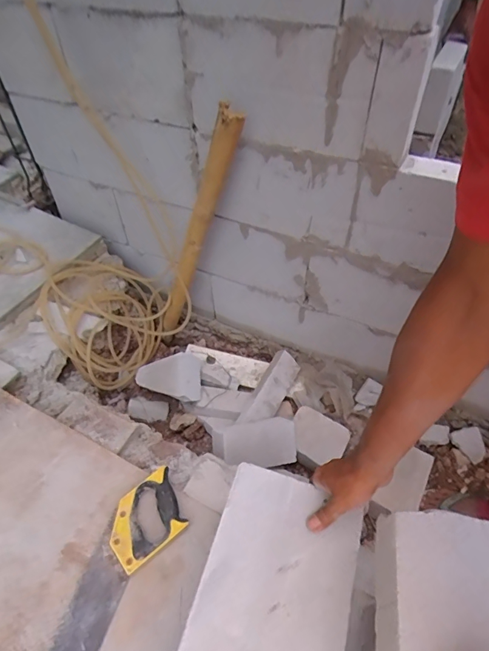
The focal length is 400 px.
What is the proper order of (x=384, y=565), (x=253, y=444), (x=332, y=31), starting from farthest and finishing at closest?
(x=253, y=444)
(x=332, y=31)
(x=384, y=565)

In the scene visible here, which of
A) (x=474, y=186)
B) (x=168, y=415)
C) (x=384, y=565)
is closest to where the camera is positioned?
(x=474, y=186)

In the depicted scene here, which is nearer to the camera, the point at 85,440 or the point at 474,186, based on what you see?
the point at 474,186

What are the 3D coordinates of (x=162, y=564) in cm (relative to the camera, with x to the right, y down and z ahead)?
(-13.2, 38.5, 64.6)

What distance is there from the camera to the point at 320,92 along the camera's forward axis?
27.03 inches

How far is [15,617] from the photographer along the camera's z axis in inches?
23.24

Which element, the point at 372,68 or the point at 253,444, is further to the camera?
the point at 253,444

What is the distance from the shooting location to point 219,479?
2.503 feet

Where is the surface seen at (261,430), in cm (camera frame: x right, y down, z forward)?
(3.9, 24.6, 93.6)

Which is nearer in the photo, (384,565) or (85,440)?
(384,565)

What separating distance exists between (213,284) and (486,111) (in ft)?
2.961

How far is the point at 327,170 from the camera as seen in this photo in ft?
2.543

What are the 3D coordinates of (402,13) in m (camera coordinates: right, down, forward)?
(0.223, -0.441, 0.566)

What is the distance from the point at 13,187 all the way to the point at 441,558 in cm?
135.7

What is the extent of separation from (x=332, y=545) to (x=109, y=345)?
0.803 metres

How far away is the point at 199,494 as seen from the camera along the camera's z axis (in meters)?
0.740

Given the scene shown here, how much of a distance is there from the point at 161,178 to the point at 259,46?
1.485 feet

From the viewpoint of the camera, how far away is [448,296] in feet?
1.285

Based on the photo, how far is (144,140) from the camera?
932mm

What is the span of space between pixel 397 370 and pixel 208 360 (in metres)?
0.770

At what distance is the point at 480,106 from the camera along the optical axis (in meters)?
0.281

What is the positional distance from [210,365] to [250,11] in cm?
81.3

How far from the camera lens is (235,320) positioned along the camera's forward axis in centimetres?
117.7
